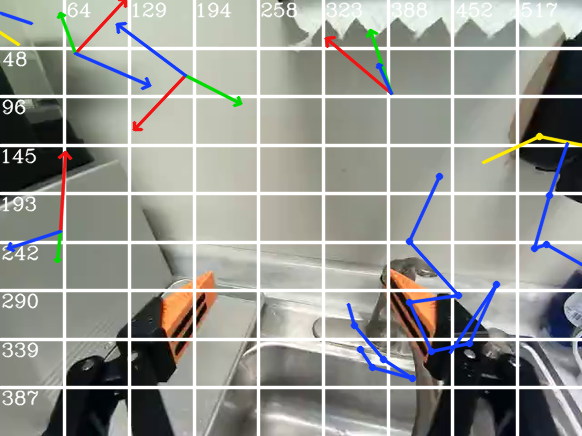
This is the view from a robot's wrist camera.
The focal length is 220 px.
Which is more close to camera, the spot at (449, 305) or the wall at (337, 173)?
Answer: the spot at (449, 305)
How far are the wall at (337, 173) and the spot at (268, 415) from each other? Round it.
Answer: 51 cm
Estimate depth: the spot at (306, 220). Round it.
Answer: 42 cm
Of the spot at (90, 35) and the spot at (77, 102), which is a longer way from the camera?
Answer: the spot at (77, 102)
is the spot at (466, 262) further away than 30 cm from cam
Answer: yep
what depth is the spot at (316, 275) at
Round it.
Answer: 45 cm
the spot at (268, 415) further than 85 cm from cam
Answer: nope
